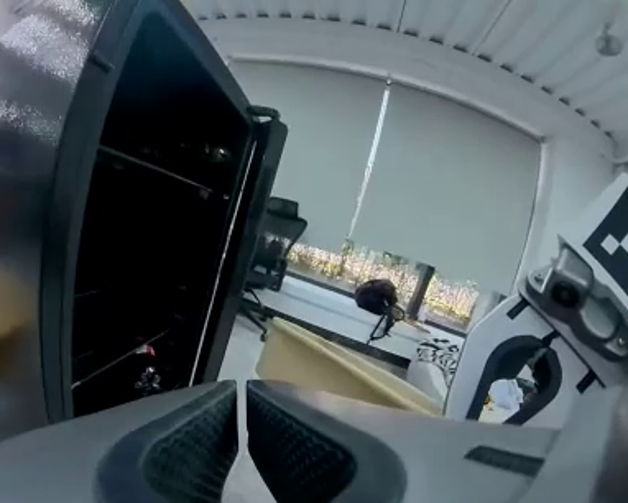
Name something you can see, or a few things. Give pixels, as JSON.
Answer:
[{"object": "black mini fridge", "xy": [117, 219]}]

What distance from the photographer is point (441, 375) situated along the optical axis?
4.669ft

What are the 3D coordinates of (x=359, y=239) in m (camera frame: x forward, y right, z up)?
(2.038, 0.364, 0.099)

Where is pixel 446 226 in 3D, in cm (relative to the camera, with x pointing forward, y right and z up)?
(203.0, 109.1, 20.8)

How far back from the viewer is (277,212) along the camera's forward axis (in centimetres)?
183.7

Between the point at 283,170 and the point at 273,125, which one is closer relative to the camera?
the point at 273,125

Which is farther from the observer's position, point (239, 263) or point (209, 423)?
point (239, 263)

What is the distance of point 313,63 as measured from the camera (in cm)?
187.7

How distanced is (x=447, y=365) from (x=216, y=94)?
1.819 meters

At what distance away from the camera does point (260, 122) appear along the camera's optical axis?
37.6cm

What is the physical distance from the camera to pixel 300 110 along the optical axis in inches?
76.85

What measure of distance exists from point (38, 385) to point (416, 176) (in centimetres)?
229.1

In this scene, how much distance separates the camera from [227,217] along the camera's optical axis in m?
0.373

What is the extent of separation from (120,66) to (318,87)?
7.309 feet

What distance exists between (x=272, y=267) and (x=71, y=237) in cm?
165.4

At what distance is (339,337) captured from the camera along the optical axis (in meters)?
1.917

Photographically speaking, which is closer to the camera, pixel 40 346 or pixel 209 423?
pixel 209 423

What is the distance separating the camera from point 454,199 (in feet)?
6.613
